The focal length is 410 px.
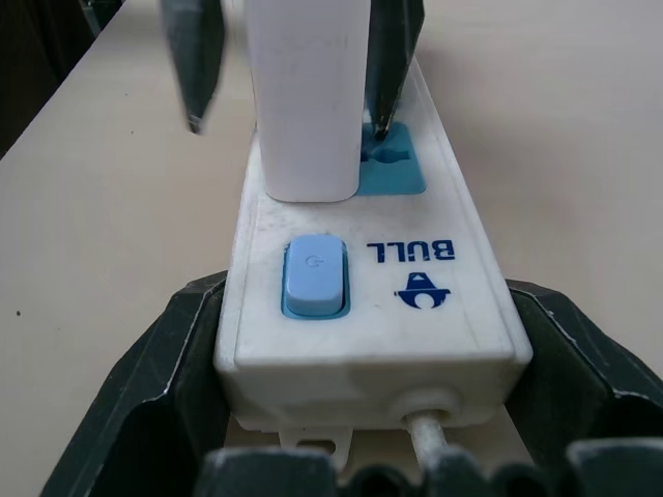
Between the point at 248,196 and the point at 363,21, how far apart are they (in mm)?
47

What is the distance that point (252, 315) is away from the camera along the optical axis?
0.073 meters

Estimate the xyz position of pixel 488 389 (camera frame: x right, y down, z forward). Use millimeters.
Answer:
(30, 26, 74)

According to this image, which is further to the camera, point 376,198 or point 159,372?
point 376,198

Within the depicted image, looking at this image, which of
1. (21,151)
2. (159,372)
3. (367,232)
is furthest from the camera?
(21,151)

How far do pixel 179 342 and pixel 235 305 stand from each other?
0.013 metres

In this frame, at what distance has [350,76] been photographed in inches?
3.07

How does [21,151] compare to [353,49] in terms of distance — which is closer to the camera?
[353,49]

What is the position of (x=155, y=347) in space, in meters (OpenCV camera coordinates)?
(-0.027, 0.016, 0.064)

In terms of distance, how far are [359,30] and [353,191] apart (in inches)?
1.36

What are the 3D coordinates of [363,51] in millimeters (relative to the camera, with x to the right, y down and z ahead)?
(7, -37, 76)

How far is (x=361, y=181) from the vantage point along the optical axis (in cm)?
10.1

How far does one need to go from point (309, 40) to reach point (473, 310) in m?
0.057

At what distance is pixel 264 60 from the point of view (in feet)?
0.249

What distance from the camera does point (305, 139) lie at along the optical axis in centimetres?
8.7

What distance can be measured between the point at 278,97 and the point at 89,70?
0.204m

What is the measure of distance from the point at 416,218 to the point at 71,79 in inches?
8.86

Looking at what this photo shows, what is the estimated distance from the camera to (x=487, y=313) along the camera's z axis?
0.241 ft

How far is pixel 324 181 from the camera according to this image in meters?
0.094

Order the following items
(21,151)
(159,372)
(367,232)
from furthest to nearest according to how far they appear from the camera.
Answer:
(21,151), (367,232), (159,372)

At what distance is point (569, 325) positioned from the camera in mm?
68

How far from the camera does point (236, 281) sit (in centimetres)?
8.0
